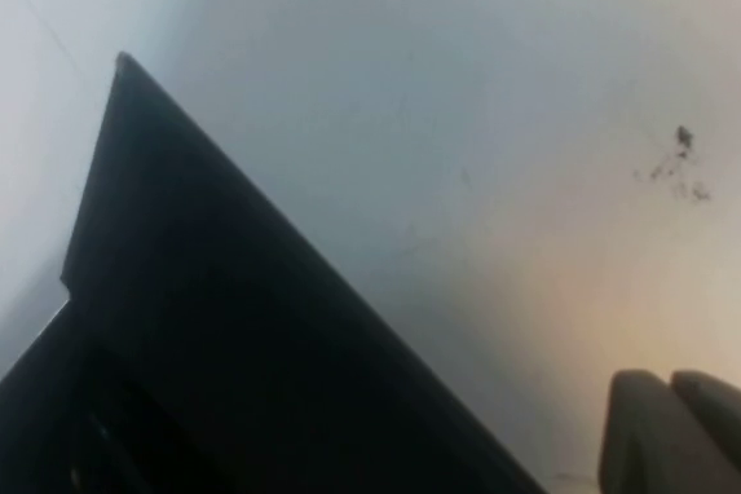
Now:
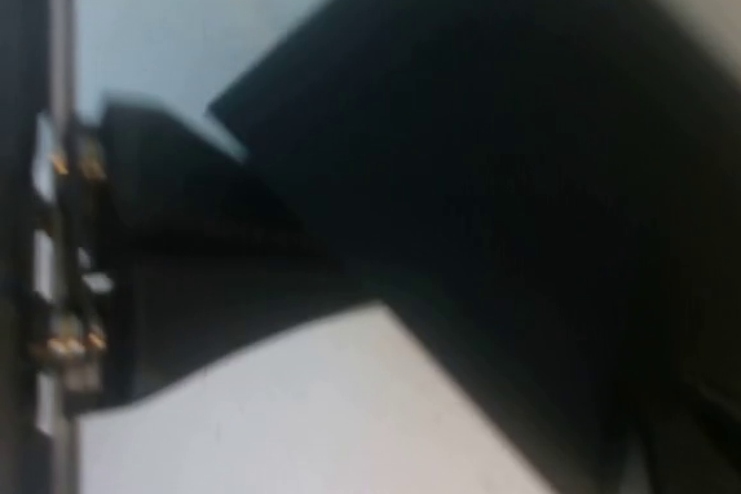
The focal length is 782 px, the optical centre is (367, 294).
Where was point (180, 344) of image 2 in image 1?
out of view
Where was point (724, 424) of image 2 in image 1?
on the gripper
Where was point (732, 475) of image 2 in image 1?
on the gripper
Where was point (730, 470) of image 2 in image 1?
on the gripper
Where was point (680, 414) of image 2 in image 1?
on the gripper
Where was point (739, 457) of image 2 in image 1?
on the gripper
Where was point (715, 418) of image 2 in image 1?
on the gripper
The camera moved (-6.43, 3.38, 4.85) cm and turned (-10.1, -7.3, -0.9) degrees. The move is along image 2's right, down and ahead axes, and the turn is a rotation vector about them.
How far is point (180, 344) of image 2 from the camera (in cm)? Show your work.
Same point in image 1: out of view, so can't triangulate
Estimated depth ≈ 14.7 cm
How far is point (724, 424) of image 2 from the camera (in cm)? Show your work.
Same point in image 1: it moves with the camera, so can't triangulate
Estimated depth ≈ 10.1 cm
